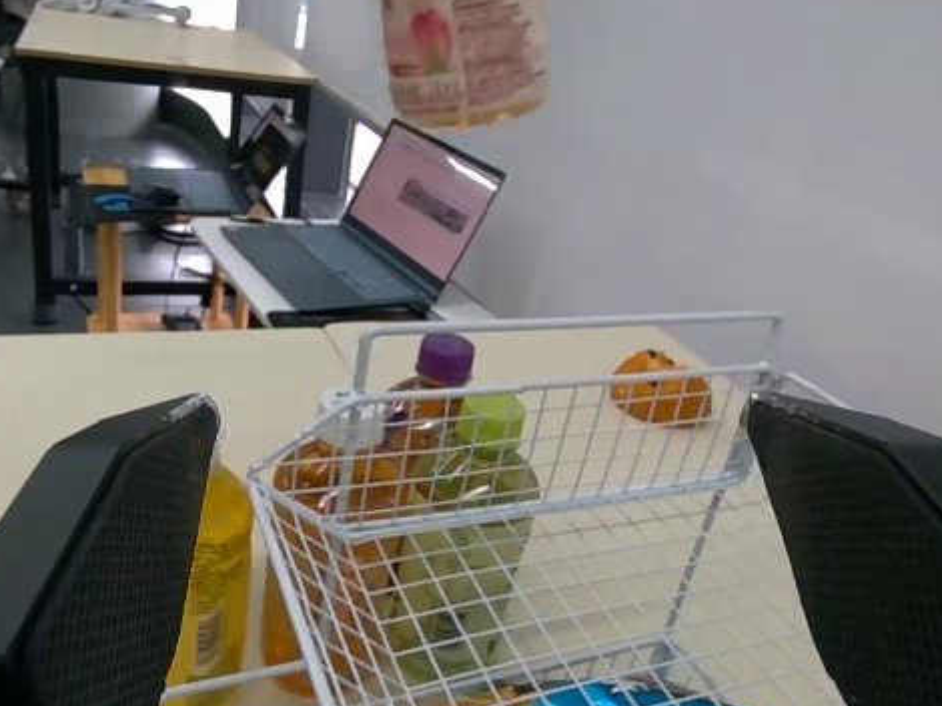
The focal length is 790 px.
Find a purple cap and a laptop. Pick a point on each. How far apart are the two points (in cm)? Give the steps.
Purple cap: at (447, 354), depth ≈ 38.6 cm
Laptop: at (393, 251), depth ≈ 121.7 cm
Difference across the image ≈ 16.5 cm
Depth difference = 121.7 - 38.6 = 83.1 cm
Distance = √(difference across the image² + depth difference²) = √(16.5² + 83.1²) = 84.7 cm
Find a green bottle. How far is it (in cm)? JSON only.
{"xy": [455, 572], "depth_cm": 32.2}
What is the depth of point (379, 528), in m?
0.272
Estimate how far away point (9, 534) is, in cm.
6.4
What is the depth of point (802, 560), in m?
0.090
